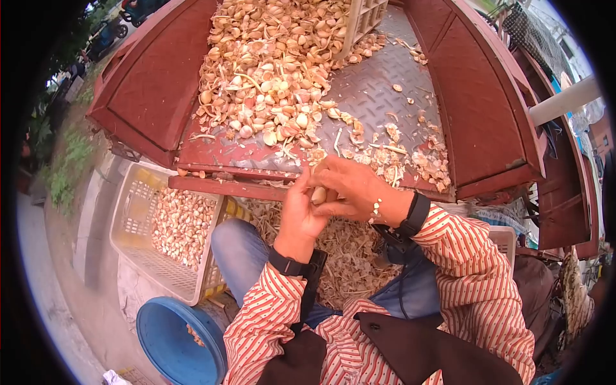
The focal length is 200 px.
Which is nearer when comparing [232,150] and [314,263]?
[314,263]

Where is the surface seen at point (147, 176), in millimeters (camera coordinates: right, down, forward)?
(-819, -98, 660)

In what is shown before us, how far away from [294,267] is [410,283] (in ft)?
0.791

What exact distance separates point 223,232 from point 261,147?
0.199m

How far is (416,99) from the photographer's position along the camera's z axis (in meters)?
0.427

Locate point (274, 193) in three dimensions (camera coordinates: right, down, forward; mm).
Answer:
(-84, -8, 357)

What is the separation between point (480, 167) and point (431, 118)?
21.1cm

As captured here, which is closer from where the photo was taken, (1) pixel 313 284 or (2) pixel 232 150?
(1) pixel 313 284

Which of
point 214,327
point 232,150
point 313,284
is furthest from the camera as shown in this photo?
point 214,327

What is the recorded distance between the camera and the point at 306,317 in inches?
14.61

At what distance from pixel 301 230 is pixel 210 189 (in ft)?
0.690

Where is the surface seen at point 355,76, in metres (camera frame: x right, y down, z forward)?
(0.091, -0.310, 0.432)

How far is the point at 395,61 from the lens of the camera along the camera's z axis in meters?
0.455

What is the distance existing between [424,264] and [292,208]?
28.7 centimetres

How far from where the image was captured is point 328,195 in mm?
308

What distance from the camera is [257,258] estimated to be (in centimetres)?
39.2

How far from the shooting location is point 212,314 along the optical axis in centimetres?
47.6

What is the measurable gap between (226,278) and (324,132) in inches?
15.12

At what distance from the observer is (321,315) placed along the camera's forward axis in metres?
0.379

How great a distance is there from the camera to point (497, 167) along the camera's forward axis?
0.745ft

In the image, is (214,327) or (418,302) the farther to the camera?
(214,327)

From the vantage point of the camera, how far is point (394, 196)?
0.242 m

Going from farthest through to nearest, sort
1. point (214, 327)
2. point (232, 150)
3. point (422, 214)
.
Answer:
point (214, 327) > point (232, 150) > point (422, 214)
